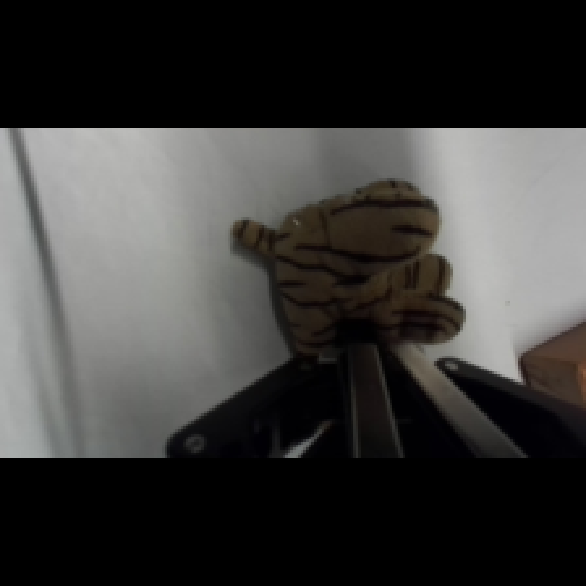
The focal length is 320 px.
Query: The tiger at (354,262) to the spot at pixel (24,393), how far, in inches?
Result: 6.7 inches
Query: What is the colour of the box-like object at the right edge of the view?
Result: Brown
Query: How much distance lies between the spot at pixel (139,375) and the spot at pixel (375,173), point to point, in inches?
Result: 6.9 inches
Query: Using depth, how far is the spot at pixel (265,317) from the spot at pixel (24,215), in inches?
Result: 5.1 inches
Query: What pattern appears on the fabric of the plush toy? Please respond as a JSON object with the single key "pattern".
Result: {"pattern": "stripes"}
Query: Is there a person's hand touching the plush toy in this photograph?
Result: No, no person's hand is touching the plush toy.
